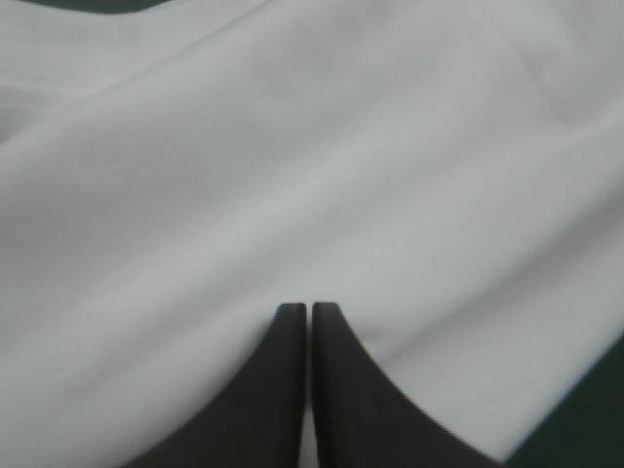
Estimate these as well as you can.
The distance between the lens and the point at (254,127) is 6in.
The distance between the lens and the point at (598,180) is 7in.
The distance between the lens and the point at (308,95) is 6in.
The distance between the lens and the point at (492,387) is 6in.
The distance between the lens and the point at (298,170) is 6in.
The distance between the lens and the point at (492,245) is 6in.
